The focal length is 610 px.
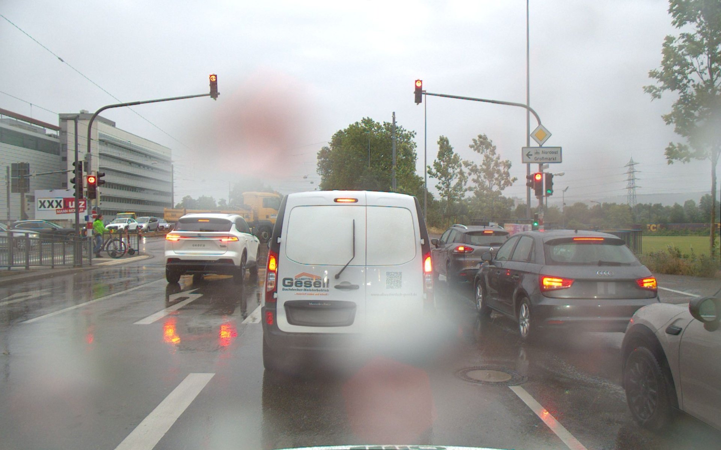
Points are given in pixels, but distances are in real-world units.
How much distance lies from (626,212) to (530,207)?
743cm

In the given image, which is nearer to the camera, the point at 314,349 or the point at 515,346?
the point at 314,349

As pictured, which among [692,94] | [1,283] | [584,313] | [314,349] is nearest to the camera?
[314,349]

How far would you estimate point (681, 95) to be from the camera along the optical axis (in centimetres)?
1715

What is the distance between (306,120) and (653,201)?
64.8ft

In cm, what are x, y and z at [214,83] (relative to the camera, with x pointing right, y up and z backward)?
(-565, 488, -2251)

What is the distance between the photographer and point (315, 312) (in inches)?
224

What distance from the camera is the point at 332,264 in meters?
5.75

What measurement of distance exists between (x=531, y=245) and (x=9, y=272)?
13.2 metres

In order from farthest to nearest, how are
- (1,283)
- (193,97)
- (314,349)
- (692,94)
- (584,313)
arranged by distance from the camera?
1. (193,97)
2. (692,94)
3. (1,283)
4. (584,313)
5. (314,349)

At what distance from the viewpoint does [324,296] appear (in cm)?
573

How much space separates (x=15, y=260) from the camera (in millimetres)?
15235

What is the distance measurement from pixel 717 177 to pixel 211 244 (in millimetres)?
13632

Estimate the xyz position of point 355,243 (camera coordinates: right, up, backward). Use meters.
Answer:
(-0.10, -0.20, -5.78)

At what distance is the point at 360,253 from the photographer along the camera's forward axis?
18.9ft

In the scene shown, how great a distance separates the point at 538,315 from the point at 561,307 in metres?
0.32

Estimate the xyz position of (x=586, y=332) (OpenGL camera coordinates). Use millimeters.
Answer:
(2627, -1272, -7246)

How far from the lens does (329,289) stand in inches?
226

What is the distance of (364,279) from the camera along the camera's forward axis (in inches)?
228

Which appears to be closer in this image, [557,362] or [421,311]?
[421,311]

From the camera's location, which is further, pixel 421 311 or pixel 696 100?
pixel 696 100

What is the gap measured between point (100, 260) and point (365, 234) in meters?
19.5

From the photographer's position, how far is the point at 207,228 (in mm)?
14112
